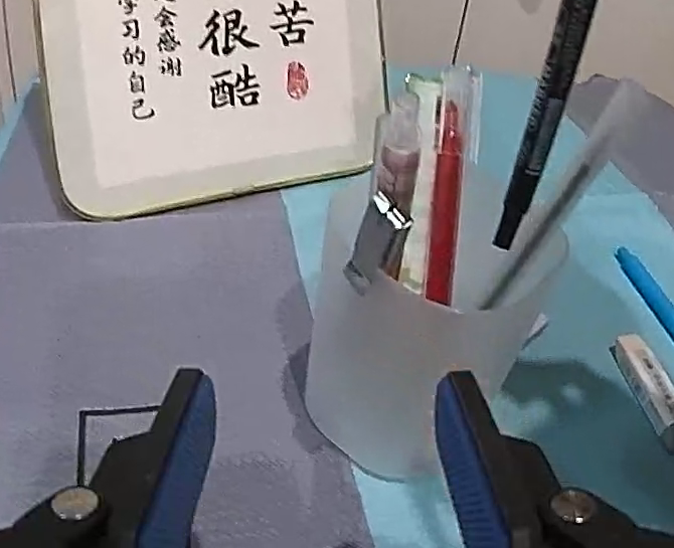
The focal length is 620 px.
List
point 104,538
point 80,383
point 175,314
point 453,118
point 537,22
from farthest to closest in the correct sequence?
1. point 537,22
2. point 175,314
3. point 80,383
4. point 453,118
5. point 104,538

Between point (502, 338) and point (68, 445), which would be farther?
point (68, 445)

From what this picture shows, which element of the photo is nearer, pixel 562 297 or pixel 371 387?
pixel 371 387

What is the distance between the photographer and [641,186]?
40.1 centimetres

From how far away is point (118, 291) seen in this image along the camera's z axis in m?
0.269

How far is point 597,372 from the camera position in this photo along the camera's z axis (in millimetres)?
271

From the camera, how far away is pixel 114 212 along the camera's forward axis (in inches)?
11.83

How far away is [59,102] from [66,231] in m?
0.065

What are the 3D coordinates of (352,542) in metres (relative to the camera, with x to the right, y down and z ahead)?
(0.005, 0.093, 0.199)

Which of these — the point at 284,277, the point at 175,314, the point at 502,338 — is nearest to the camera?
the point at 502,338

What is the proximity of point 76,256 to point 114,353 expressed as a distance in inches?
2.51

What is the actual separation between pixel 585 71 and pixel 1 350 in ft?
2.396

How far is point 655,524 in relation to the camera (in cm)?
21.1

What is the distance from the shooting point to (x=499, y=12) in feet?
2.138

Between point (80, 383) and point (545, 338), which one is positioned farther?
point (545, 338)

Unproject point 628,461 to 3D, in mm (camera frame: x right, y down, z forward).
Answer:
(124, 82, 235)

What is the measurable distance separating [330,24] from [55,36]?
15.0cm

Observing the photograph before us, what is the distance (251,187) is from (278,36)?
0.084 metres

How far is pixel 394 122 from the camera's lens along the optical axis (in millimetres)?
145

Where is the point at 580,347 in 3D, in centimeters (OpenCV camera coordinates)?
(11.8, 3.7, 28.2)

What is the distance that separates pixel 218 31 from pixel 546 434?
0.251m

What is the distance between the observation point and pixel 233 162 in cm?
32.3

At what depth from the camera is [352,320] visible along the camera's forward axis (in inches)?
7.07
